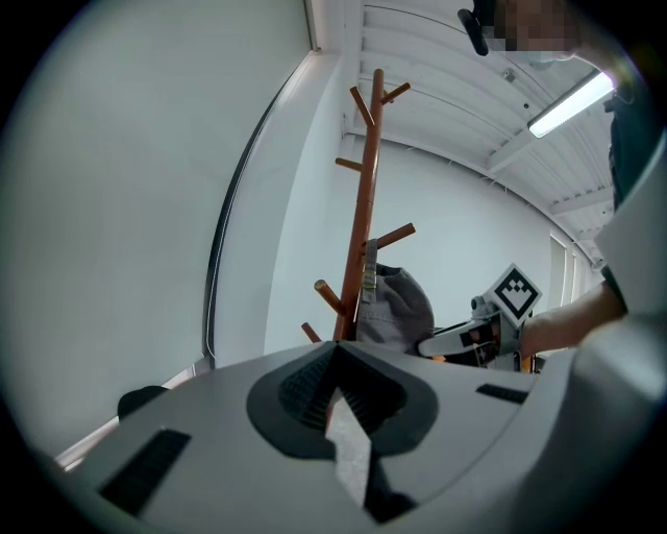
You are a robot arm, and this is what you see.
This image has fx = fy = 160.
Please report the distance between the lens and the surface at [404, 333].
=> roughly 21.0 cm
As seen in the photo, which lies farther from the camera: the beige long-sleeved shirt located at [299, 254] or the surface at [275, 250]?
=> beige long-sleeved shirt not visible
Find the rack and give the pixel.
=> [362, 228]
